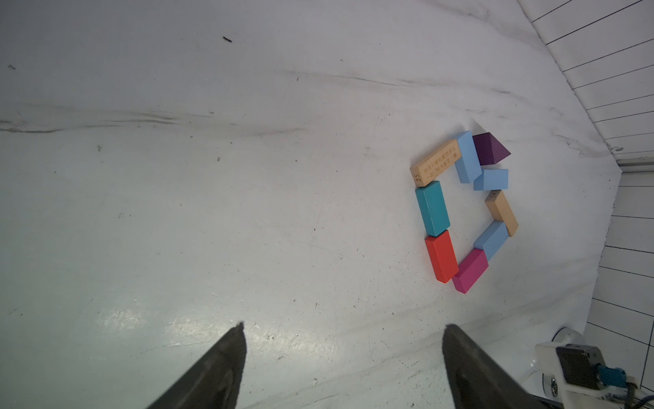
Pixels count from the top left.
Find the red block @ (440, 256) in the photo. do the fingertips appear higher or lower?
In the photo, the fingertips appear lower than the red block @ (440, 256).
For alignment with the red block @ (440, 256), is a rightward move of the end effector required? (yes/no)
Yes
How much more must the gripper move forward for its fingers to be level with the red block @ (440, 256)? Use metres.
0.174 m more.
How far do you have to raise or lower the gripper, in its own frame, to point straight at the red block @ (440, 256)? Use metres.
Move the gripper 0.103 m down.
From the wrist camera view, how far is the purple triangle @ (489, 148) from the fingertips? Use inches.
Something like 12.7 in.
